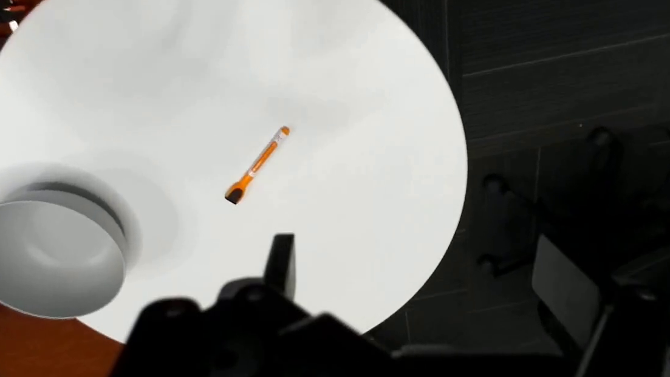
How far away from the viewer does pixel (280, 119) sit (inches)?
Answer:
Looks like 21.3 in.
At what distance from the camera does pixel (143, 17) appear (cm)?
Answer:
Its depth is about 46.3 cm.
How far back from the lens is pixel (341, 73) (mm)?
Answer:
Pixel (341, 73) sits about 525 mm away.
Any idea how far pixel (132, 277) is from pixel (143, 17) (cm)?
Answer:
Best guess: 35.7 cm.
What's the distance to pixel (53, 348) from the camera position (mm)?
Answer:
Roughly 1670 mm.
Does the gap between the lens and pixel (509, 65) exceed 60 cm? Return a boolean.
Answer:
True
